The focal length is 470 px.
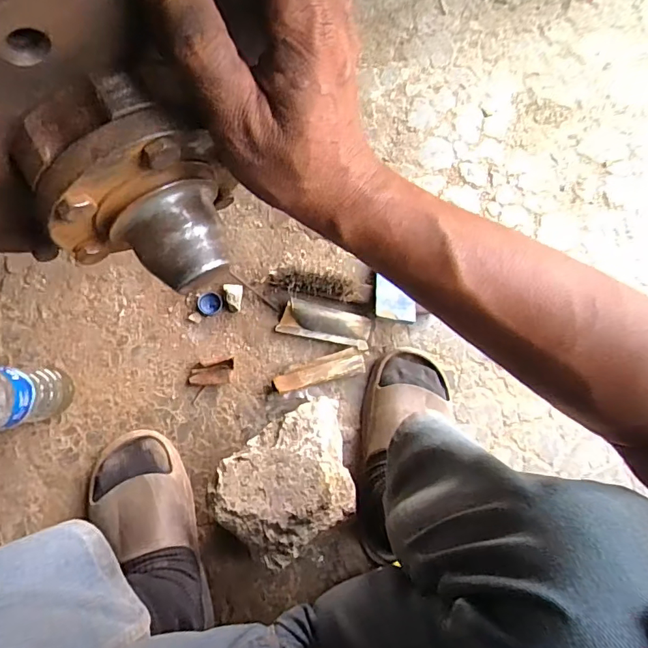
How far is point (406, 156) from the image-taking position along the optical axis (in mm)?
711

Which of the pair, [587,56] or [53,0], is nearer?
[53,0]

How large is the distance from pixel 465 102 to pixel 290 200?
24.08 inches

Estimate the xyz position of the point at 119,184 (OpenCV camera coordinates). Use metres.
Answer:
(-0.097, -0.066, 0.223)

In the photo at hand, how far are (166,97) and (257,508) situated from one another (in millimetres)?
456

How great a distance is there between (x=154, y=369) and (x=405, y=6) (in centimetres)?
65.9

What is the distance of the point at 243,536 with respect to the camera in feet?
1.778

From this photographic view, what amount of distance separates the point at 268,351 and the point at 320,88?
493mm

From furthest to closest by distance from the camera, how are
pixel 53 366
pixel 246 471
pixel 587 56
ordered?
pixel 587 56
pixel 53 366
pixel 246 471

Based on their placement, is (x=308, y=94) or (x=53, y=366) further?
(x=53, y=366)

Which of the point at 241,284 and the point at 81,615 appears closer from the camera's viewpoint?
the point at 81,615

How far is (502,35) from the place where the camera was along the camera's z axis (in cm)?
73.1

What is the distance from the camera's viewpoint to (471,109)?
0.717 m

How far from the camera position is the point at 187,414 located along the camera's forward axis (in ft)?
2.091

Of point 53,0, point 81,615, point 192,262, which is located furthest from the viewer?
point 81,615

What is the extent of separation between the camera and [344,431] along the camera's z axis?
25.93 inches

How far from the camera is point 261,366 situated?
25.84 inches

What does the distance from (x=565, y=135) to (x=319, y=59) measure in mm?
686

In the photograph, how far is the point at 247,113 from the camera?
0.192 metres

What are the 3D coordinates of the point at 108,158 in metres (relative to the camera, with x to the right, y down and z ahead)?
(-0.094, -0.072, 0.205)

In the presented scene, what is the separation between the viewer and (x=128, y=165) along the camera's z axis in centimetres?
21.5

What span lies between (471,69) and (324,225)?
0.634 meters

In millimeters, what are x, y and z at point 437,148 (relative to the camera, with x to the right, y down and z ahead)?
(172, -264, 712)
